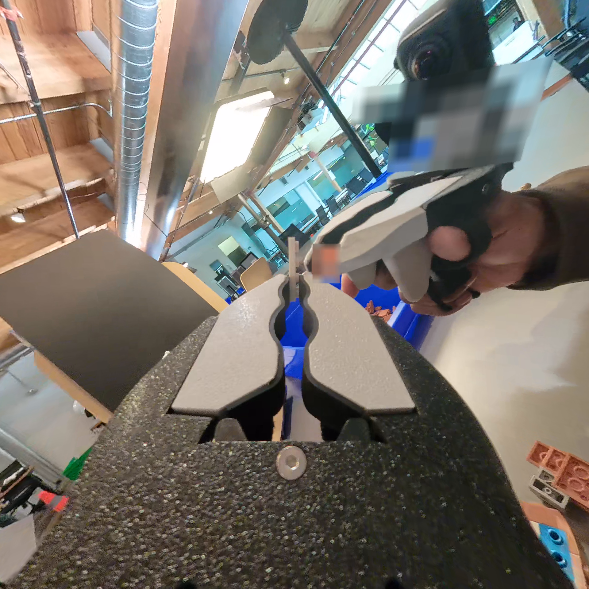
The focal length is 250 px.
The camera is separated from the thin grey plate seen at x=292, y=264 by 13 cm.
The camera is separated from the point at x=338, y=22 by 476 cm.
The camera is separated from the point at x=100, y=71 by 217 cm.
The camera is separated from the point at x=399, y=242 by 13 cm.
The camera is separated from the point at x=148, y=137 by 291 cm.
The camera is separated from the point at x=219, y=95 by 381 cm.
